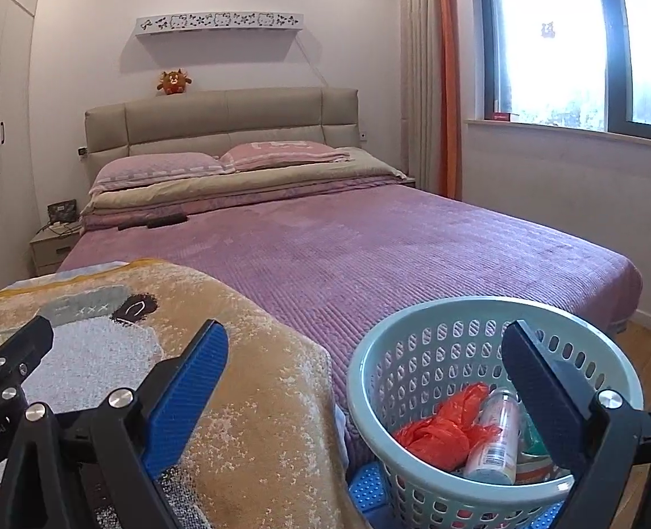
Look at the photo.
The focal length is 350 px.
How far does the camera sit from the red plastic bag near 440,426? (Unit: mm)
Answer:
281
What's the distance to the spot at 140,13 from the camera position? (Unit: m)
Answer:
1.663
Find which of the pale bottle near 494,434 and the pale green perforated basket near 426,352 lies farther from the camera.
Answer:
pale green perforated basket
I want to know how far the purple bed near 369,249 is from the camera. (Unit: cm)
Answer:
102.5
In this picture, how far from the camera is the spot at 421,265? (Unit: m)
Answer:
0.898
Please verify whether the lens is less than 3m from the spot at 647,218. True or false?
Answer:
True.
